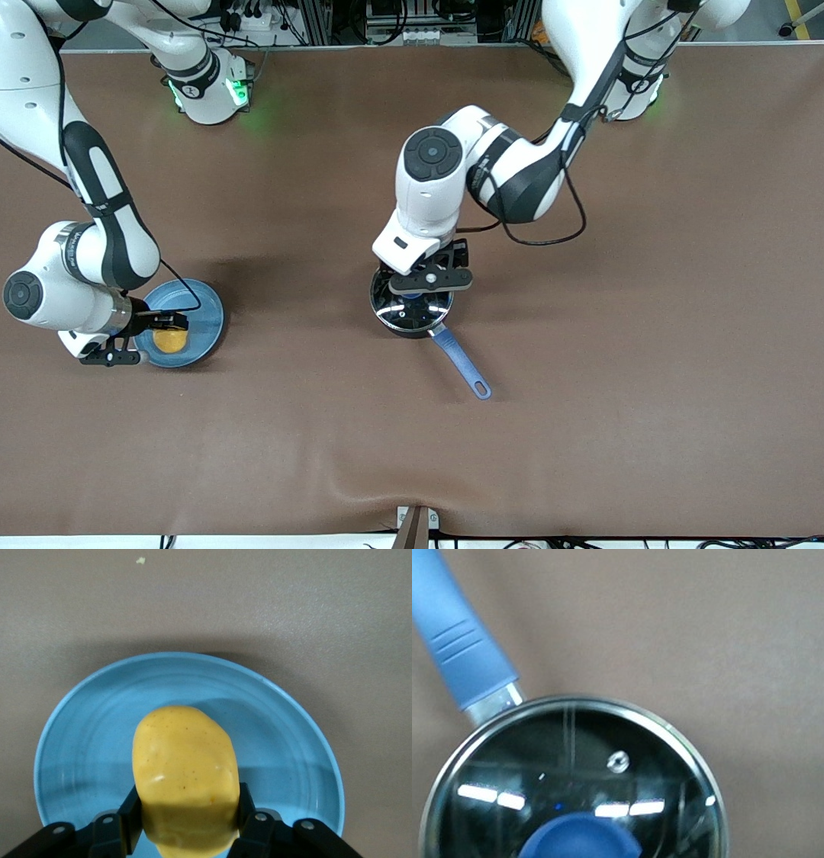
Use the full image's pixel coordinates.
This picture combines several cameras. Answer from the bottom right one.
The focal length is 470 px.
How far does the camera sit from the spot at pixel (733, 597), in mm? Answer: 359 mm
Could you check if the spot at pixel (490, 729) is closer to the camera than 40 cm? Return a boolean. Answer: True
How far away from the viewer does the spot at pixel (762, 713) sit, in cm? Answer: 36.1 cm
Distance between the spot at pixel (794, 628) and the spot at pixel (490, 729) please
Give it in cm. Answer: 24.1 cm
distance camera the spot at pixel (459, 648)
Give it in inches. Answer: 9.6 in
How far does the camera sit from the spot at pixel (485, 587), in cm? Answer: 33.2 cm
